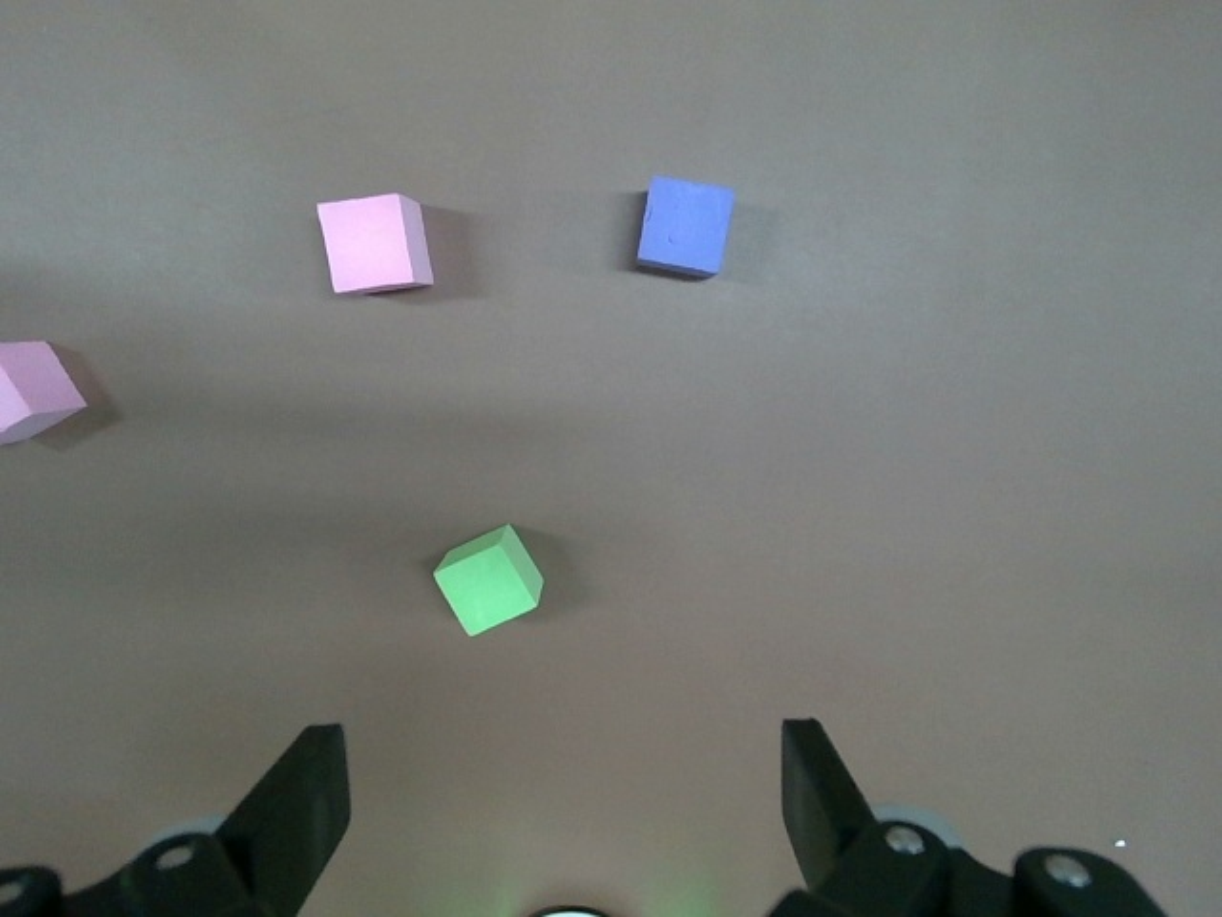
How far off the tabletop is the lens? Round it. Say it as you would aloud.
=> sixty centimetres
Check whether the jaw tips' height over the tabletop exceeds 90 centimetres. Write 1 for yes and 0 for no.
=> 0
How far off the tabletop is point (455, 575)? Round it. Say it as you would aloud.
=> six centimetres
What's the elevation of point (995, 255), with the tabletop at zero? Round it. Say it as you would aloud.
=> zero centimetres
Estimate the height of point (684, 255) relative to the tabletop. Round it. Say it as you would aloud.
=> five centimetres
